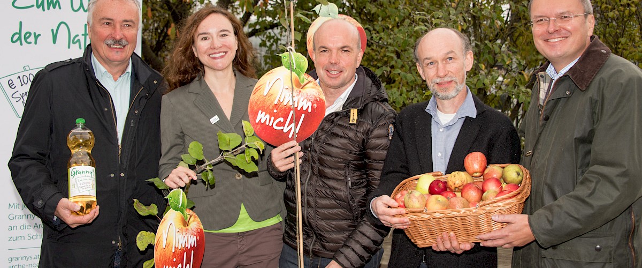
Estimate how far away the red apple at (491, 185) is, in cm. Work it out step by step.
Edges: (482, 185), (501, 185)
Real size ≈ 7.9 cm
Size in pixels = 501 - 482 = 19 px
Focal length ≈ 510 px
Depth = focal length × real size / size in pixels = 510 × 7.9 / 19 = 212.1 cm
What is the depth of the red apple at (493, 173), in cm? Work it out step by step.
Edges: (483, 173), (502, 173)
Real size ≈ 7.9 cm
Size in pixels = 502 - 483 = 19 px
Depth = focal length × real size / size in pixels = 510 × 7.9 / 19 = 212.1 cm
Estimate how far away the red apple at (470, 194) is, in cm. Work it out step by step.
Edges: (461, 193), (483, 193)
Real size ≈ 9.0 cm
Size in pixels = 483 - 461 = 22 px
Depth = focal length × real size / size in pixels = 510 × 9.0 / 22 = 208.6 cm
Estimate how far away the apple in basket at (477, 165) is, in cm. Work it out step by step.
Edges: (475, 151), (475, 177)
Real size ≈ 10.9 cm
Size in pixels = 177 - 151 = 26 px
Depth = focal length × real size / size in pixels = 510 × 10.9 / 26 = 213.8 cm
